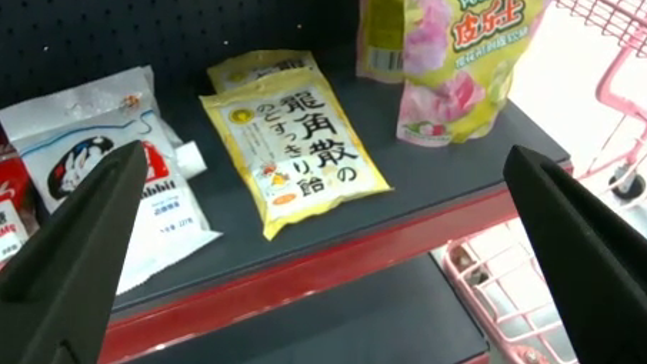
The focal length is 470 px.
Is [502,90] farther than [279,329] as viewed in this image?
No

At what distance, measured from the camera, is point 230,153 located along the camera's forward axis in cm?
45.9

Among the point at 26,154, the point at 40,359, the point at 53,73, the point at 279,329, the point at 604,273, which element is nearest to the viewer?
the point at 40,359

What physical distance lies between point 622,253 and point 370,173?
36.2cm

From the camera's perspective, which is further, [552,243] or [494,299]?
[494,299]

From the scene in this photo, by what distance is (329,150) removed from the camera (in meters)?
0.464

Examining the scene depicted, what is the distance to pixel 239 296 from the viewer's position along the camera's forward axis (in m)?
0.405

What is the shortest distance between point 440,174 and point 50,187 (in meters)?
0.365

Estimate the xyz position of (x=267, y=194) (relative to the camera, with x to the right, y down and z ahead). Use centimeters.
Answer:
(-5.1, 1.2, 42.2)

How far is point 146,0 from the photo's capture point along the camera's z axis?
1.573 feet

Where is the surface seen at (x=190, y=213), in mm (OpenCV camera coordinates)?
(-116, 28, 404)

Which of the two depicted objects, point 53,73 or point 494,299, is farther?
point 494,299

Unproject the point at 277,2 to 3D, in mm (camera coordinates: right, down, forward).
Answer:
(-54, -210, 545)

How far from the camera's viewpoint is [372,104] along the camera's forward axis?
54.7cm

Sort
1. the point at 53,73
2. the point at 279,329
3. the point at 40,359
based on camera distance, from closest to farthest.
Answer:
the point at 40,359, the point at 53,73, the point at 279,329

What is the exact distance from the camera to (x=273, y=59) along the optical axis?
1.880ft

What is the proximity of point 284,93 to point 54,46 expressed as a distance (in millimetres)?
245

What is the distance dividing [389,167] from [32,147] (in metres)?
0.341

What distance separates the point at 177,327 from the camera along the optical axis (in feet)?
1.282

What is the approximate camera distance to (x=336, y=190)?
17.17 inches

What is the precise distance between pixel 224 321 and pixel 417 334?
45.0 centimetres

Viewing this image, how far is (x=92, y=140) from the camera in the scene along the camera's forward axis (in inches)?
16.54

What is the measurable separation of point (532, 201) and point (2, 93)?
546 mm
